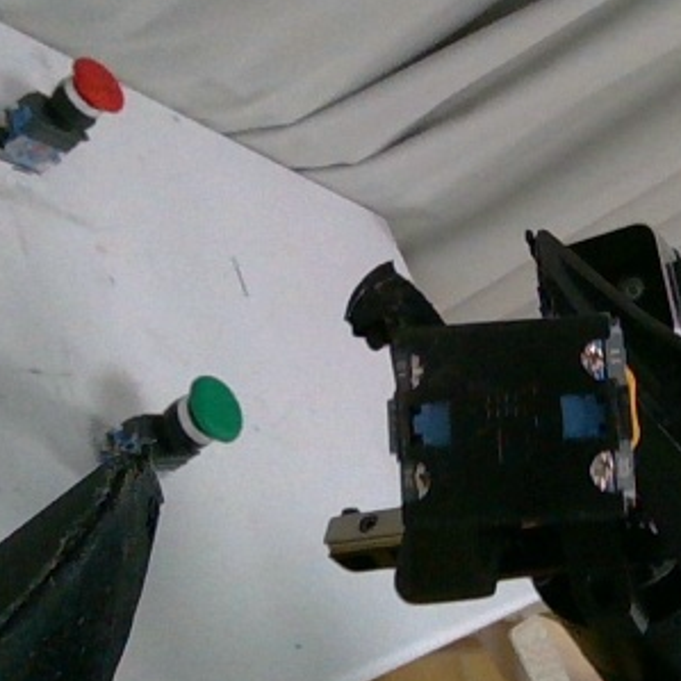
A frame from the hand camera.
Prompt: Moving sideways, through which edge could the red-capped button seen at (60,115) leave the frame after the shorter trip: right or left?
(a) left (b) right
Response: a

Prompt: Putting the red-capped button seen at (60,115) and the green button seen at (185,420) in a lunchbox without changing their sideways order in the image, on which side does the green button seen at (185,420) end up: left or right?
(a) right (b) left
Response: a

